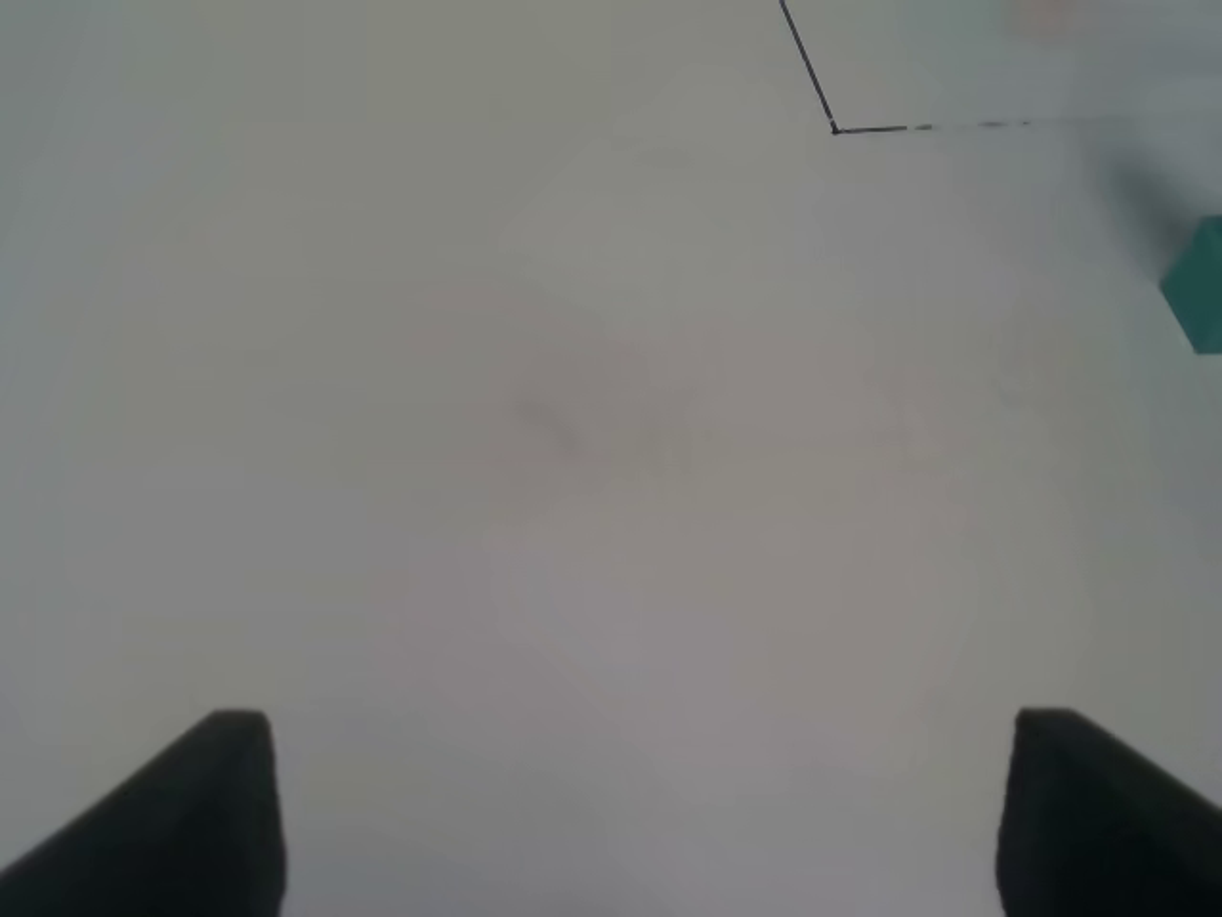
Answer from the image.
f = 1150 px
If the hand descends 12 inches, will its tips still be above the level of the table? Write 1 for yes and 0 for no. 0
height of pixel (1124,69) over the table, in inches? 0.0 inches
